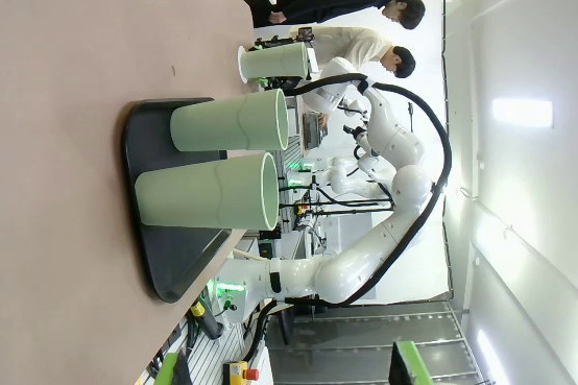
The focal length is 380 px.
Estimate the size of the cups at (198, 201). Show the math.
Real size ≈ 16.6 cm
Edge pixels: (139, 211), (277, 188)
Size in the image = √((277 − 139)² + (211 − 188)²) = 140 px
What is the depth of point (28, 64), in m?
0.24
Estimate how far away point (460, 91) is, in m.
3.73
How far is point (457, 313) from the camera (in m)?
4.53
